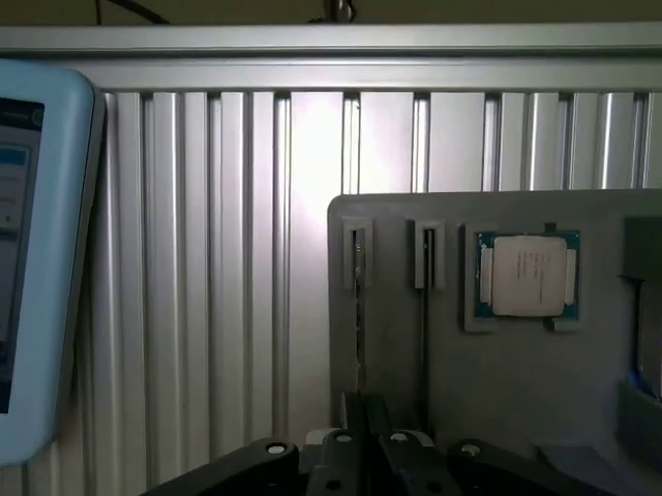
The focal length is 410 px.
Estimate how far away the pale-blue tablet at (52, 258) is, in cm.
21.7
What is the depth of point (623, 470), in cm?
23.1
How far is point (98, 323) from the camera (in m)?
0.247
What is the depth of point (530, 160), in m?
0.229
